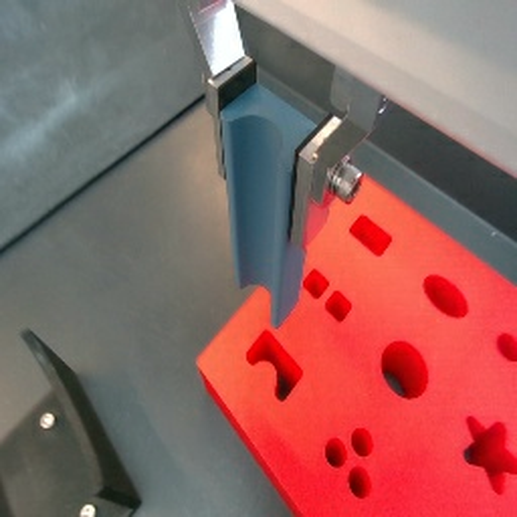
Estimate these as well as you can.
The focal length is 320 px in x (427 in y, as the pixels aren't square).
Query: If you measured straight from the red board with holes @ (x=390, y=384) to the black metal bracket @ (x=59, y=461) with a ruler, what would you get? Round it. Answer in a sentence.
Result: The direct distance between the red board with holes @ (x=390, y=384) and the black metal bracket @ (x=59, y=461) works out to 29 centimetres.
